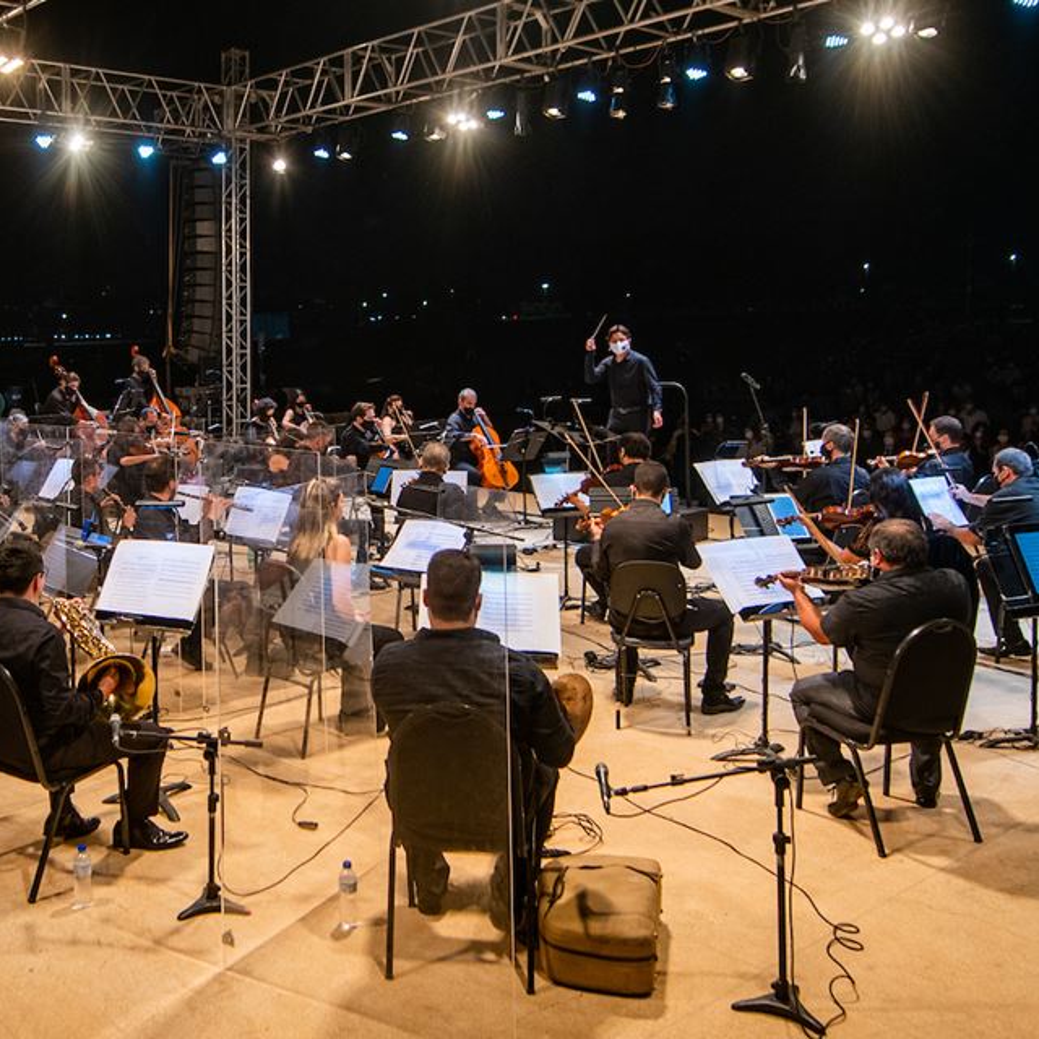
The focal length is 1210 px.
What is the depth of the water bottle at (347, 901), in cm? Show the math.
Opposite edges: (349, 858), (348, 934)
Physical size ≈ 26.5 cm
Apparent size = √((349 - 348)² + (934 - 858)²) = 76 px
Depth = focal length · physical size / apparent size = 1210 · 26.5 / 76 = 421.9 cm
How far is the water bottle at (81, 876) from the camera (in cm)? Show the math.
Opposite edges: (82, 843), (83, 908)
Physical size ≈ 24.9 cm
Apparent size = √((83 - 82)² + (908 - 843)²) = 65 px
Depth = focal length · physical size / apparent size = 1210 · 24.9 / 65 = 463.5 cm
